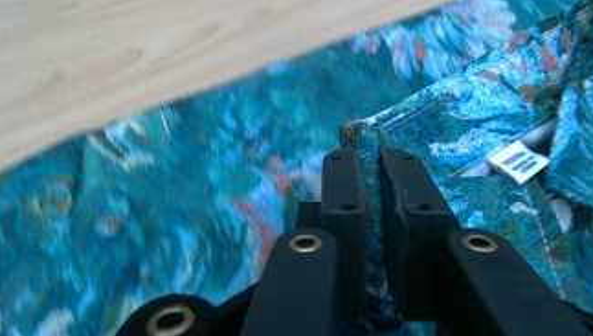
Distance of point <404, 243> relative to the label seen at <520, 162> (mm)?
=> About 69 millimetres.
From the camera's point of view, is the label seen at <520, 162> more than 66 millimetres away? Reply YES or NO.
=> YES.
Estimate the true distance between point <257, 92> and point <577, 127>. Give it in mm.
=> About 139 millimetres.
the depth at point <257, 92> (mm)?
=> About 202 millimetres.
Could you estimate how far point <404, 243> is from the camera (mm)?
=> About 78 millimetres.
